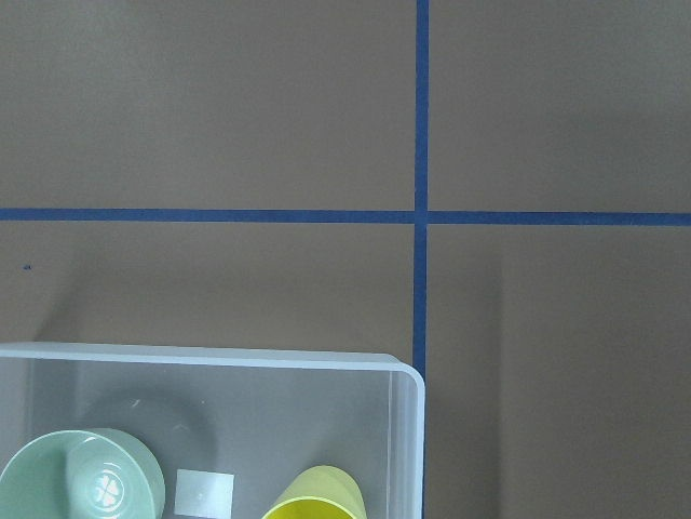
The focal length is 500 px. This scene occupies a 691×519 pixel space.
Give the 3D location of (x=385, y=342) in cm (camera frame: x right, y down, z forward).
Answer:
(3.1, 6.2, 38.8)

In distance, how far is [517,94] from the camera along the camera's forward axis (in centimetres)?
38.8

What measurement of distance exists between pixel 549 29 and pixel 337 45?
0.165m

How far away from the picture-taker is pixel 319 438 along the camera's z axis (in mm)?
387

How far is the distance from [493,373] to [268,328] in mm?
177

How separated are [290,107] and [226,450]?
0.274m

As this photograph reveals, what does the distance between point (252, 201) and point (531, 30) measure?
25.5cm

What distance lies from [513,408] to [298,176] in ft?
0.796

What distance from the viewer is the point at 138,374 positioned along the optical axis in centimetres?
39.8

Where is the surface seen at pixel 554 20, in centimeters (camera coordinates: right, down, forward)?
(16.2, -18.8, 38.8)

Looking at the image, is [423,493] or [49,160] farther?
[49,160]

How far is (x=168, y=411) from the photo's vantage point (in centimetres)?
39.6

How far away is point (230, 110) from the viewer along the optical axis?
40.3 centimetres

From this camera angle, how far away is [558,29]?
1.272 ft

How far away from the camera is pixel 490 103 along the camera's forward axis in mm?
389

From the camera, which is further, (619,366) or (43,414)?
(43,414)

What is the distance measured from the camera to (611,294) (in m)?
0.378

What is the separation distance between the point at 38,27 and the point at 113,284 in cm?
22.5

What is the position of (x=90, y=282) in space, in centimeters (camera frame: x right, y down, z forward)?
(-20.7, 1.6, 40.5)

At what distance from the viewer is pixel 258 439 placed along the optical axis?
15.36 inches
